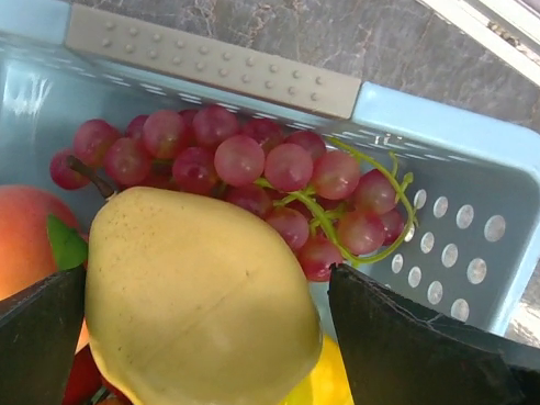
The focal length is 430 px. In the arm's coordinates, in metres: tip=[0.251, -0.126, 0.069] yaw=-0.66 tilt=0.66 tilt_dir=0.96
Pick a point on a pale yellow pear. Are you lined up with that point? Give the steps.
Pale yellow pear: at (194, 308)
Spot straight below the gripper: (205, 269)
Offset right in the picture ≈ -0.001 m
Offset up in the picture ≈ 0.000 m
Picture right, in the arm's axes = (cos(yaw), sin(yaw)) = (cos(-0.66), sin(-0.66)) = (0.790, -0.613)
Picture up, in the arm's axes = (-sin(yaw), cos(yaw)) = (0.613, 0.790)
Move = offset right · picture right + offset up · picture up = -0.001 · (0.790, -0.613) + 0.000 · (0.613, 0.790) = (-0.001, 0.001) m
Target = tip + move = (0.251, -0.126) + (-0.001, 0.001) = (0.250, -0.125) m
Distance to move = √((-0.001)² + 0.001²) = 0.001 m
Lined up (within 0.02 m)? 0.001 < 0.02, so yes
